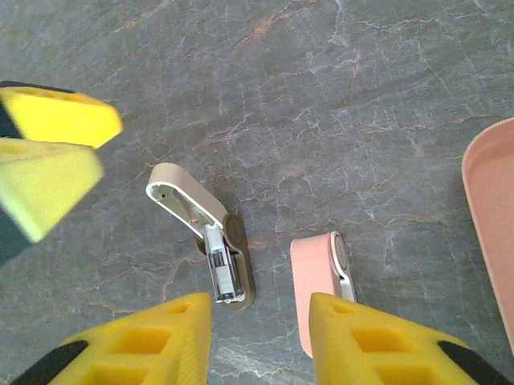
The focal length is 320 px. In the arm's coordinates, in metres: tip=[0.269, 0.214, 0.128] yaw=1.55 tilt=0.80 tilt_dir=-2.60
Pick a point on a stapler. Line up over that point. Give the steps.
Stapler: pixel (205, 233)
Where the gripper would land: (337, 282)
Offset right in the image ≈ -0.092 m
Offset up in the image ≈ 0.030 m
Image right, in the arm's axes = (cos(yaw), sin(yaw)) = (cos(1.55), sin(1.55)) = (0.021, 1.000)
Image up, in the arm's axes = (-sin(yaw), cos(yaw)) = (-1.000, 0.021)
Move = offset right * image right + offset up * image up = -0.092 * (0.021, 1.000) + 0.030 * (-1.000, 0.021) = (-0.032, -0.091) m
Goal = tip + move = (0.269, 0.214) + (-0.032, -0.091) = (0.237, 0.123) m
Distance to move = sqrt((-0.032)^2 + (-0.091)^2) = 0.096 m
Lined up to begin with (within 0.02 m)? 0.096 >= 0.02, so no
